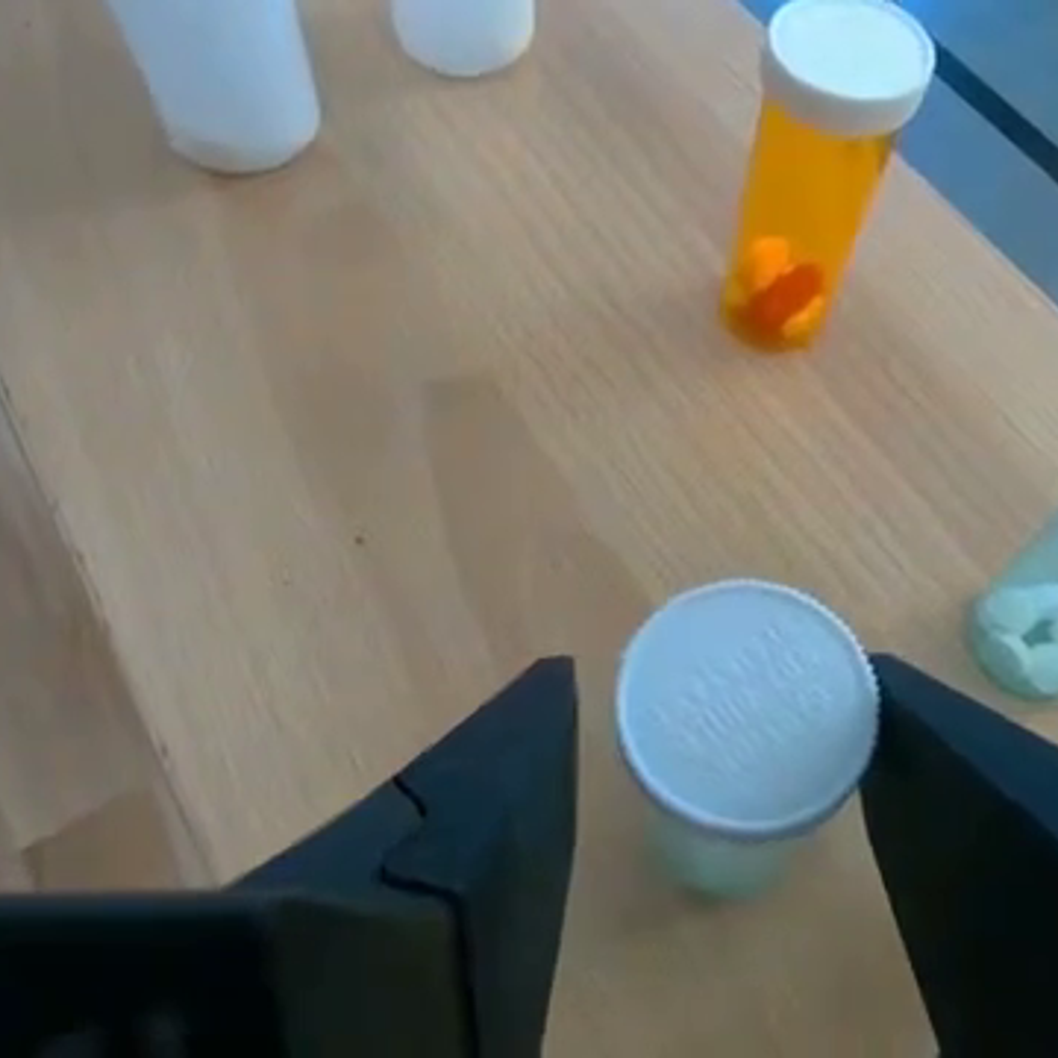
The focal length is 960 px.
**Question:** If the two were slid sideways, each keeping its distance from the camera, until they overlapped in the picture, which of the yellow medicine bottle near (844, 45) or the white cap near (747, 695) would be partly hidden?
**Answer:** the yellow medicine bottle

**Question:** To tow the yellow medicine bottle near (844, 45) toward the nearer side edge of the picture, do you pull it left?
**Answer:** no

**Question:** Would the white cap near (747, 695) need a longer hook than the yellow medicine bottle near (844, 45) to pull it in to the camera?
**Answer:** no

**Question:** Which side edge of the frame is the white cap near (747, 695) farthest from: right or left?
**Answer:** left

